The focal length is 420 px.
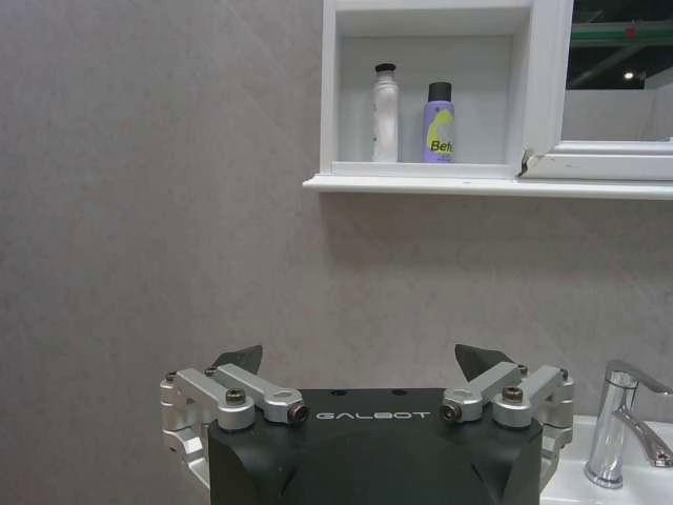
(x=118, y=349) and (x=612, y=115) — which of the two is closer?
(x=612, y=115)

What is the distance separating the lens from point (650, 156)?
52.1cm

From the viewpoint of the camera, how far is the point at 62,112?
0.746 metres

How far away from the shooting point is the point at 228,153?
71.4cm

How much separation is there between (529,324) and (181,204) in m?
0.630

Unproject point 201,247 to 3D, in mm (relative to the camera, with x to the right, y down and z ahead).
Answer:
(-243, -18, 743)

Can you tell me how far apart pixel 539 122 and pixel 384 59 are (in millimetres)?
268

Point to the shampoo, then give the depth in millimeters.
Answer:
[439, 123], 602 millimeters

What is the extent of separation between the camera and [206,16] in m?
0.689

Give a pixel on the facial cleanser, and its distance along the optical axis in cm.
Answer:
[386,115], 61.4 cm

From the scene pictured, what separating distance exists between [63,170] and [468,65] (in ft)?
2.412

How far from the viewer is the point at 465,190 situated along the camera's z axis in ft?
1.806

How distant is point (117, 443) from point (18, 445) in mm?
225

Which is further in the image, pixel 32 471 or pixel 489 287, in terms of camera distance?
pixel 32 471

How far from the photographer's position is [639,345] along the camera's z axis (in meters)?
0.656

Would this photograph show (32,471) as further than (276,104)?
Yes

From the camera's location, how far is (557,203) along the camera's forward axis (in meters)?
0.644

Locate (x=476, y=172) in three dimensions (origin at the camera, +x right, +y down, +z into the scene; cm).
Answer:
(19.1, -11.7, 56.6)

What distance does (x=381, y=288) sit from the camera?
0.705 metres
